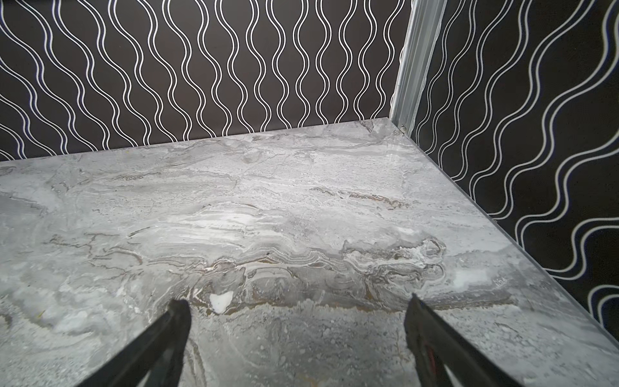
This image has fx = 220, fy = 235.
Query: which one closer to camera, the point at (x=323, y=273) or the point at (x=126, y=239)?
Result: point at (x=323, y=273)
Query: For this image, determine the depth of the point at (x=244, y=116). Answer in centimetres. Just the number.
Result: 45.0
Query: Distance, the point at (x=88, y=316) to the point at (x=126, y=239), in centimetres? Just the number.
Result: 8.2
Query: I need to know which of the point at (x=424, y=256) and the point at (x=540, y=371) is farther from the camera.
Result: point at (x=424, y=256)
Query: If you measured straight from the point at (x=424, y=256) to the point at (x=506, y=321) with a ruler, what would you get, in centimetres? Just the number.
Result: 6.9
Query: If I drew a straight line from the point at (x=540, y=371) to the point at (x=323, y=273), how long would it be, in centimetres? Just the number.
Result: 16.1
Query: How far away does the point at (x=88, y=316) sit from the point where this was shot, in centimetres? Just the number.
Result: 19.2
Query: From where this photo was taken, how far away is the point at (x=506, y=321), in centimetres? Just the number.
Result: 17.2
